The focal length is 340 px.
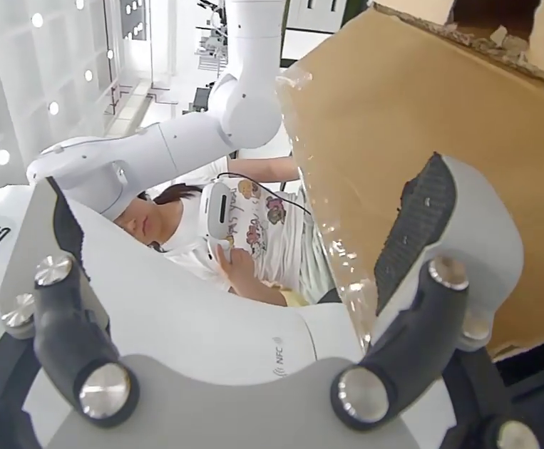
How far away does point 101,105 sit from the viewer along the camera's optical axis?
657.7 cm

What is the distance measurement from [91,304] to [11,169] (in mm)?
6492

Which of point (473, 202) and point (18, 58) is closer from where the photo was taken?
point (473, 202)

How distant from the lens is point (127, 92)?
6782mm

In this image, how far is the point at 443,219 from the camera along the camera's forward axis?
3.46 inches

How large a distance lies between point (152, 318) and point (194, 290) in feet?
0.208

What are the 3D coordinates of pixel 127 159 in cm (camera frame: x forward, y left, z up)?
(47.9, 21.6, 9.3)

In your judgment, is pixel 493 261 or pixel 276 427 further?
pixel 493 261

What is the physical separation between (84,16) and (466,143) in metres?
7.723

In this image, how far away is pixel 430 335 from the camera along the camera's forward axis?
0.070 meters

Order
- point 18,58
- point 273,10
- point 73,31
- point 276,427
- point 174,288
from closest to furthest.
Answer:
point 276,427
point 174,288
point 273,10
point 18,58
point 73,31

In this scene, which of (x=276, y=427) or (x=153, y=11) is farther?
(x=153, y=11)

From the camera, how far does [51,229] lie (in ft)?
0.316

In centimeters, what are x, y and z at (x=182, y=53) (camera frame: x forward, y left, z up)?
(627.4, 184.1, 340.6)

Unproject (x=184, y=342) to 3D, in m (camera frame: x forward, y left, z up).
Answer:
(0.294, 0.074, -0.096)

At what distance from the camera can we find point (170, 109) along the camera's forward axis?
22.087 ft

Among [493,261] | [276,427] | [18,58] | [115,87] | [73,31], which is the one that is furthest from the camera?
[115,87]

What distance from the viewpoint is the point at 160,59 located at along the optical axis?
6448 millimetres

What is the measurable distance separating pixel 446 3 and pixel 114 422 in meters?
0.263

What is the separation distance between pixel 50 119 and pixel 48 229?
22.710 feet

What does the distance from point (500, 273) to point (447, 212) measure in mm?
18

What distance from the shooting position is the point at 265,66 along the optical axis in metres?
0.456

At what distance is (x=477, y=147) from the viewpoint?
0.510 ft
